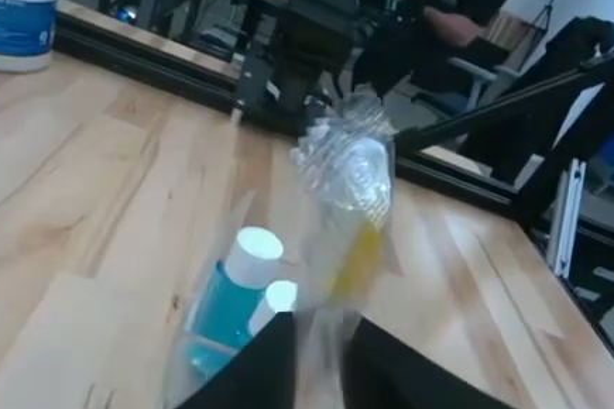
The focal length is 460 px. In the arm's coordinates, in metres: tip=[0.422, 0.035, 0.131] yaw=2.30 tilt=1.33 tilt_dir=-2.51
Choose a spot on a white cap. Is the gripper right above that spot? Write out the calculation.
White cap: at (257, 250)
Spot straight below the gripper: below the image
Offset right in the image ~ -0.003 m
Offset up in the image ~ 0.091 m
Image right, in the arm's axes = (cos(yaw), sin(yaw)) = (cos(2.30), sin(2.30)) = (-0.666, 0.746)
Image up, in the arm's axes = (-sin(yaw), cos(yaw)) = (-0.746, -0.666)
Move = offset right * image right + offset up * image up = -0.003 * (-0.666, 0.746) + 0.091 * (-0.746, -0.666) = (-0.066, -0.063) m
Goal = tip + move = (0.422, 0.035) + (-0.066, -0.063) = (0.356, -0.028) m
Distance to move = sqrt((-0.066)**2 + (-0.063)**2) = 0.091 m
Lined up (within 0.02 m)? 0.091 >= 0.02, so no
